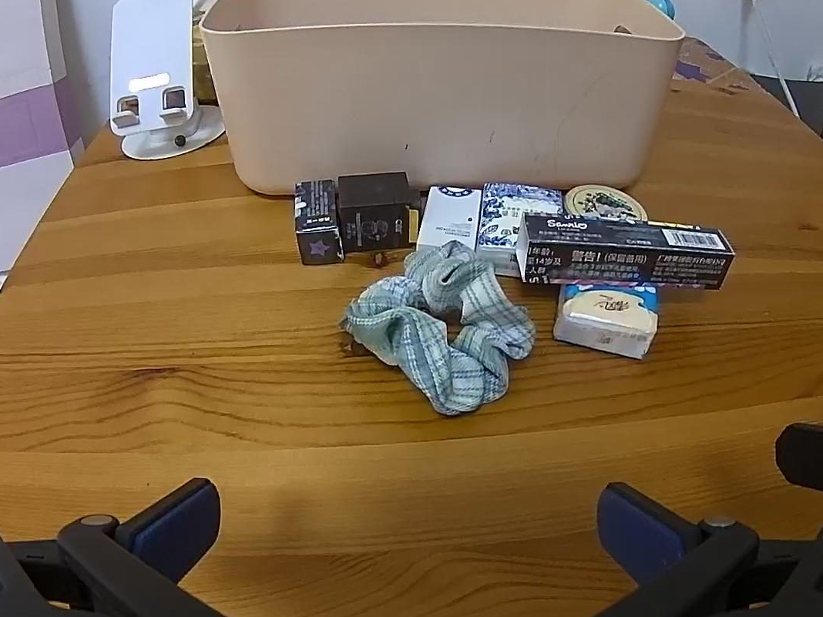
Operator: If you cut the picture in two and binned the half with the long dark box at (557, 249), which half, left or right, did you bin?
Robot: Right.
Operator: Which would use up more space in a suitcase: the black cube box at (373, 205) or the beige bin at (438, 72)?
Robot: The beige bin.
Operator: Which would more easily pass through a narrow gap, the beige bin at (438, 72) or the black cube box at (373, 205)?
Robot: The black cube box.
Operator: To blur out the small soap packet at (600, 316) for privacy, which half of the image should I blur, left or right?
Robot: Right.
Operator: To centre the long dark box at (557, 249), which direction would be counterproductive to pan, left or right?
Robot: Left.
